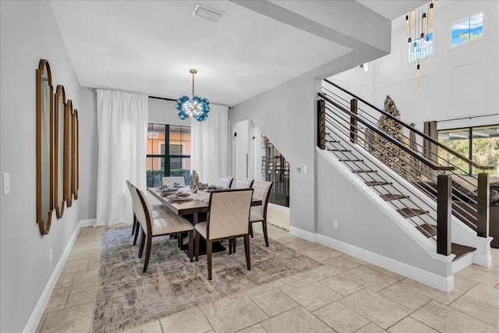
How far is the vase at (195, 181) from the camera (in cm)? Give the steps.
Edges: (194, 170), (194, 193)
Actual span ≈ 35.3 cm
Span in the image = 193 - 170 = 23 px
Focal length ≈ 250 px
Distance = focal length × actual span / span in the image = 250 × 35.3 / 23 = 383.7 cm
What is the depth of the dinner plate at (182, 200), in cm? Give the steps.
Edges: (169, 199), (192, 199)
Actual span ≈ 28.5 cm
Span in the image = 192 - 169 = 23 px
Distance = focal length × actual span / span in the image = 250 × 28.5 / 23 = 309.8 cm
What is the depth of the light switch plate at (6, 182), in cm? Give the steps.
Edges: (6, 173), (6, 194)
Actual span ≈ 11.8 cm
Span in the image = 194 - 173 = 21 px
Distance = focal length × actual span / span in the image = 250 × 11.8 / 21 = 140.5 cm
